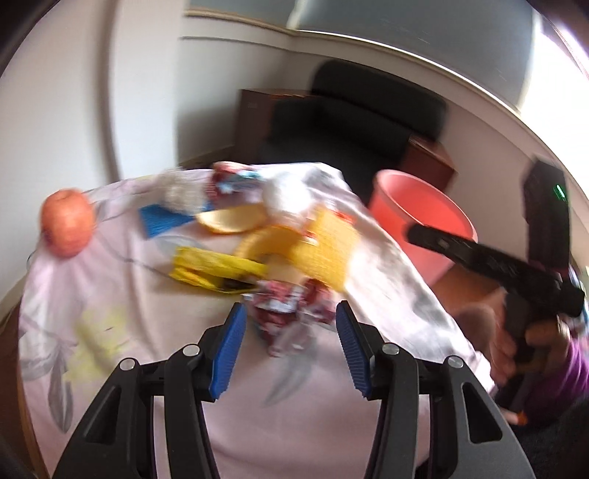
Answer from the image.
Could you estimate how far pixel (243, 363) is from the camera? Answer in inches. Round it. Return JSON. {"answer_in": 6}
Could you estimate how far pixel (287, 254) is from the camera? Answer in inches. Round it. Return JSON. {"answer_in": 10}
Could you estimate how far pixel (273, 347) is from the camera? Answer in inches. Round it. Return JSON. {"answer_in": 7}
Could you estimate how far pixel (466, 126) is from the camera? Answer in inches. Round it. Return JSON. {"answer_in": 35}
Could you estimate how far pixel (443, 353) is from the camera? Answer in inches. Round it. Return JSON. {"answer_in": 7}
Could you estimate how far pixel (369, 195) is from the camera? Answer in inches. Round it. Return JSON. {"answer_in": 30}
